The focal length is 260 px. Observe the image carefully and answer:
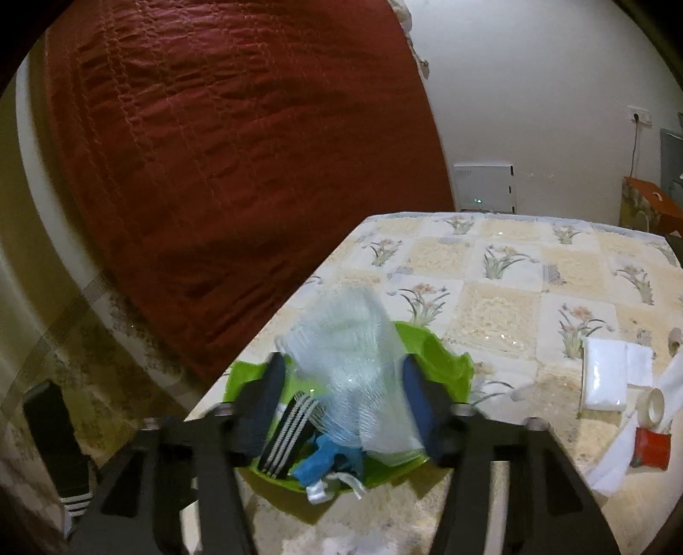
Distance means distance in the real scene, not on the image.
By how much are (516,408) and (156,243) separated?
0.604 meters

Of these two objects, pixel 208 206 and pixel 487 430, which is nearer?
pixel 487 430

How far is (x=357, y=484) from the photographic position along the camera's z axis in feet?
0.439

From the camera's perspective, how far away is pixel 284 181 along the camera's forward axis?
0.617 meters

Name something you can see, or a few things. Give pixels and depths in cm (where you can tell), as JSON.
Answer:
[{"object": "floral cloth", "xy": [512, 273], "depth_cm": 29.0}, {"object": "tape roll", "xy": [655, 403]}]

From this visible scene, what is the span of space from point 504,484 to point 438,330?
179 millimetres

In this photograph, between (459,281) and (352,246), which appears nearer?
(459,281)

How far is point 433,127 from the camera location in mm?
1327

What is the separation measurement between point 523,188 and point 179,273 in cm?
178.6

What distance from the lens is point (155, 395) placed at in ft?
2.031

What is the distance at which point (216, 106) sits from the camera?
43.9 cm

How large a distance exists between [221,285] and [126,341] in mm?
369

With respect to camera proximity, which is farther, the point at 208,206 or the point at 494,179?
the point at 494,179

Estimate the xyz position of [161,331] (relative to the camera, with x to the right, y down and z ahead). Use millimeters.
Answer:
(-388, 90, 466)

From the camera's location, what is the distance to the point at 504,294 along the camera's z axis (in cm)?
27.2

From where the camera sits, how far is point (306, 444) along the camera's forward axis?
0.168 m

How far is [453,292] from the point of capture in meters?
0.308

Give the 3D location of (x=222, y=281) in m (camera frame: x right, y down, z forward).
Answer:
(-0.263, -0.017, 0.535)
